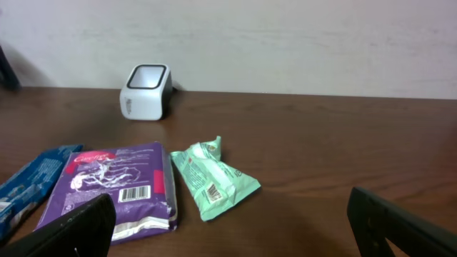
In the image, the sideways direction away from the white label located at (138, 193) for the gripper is right.
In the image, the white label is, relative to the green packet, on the left.
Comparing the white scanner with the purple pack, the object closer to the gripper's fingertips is the purple pack.
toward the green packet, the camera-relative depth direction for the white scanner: closer
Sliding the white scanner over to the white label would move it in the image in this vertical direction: down.
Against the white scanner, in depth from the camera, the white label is closer.
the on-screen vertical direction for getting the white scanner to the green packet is down
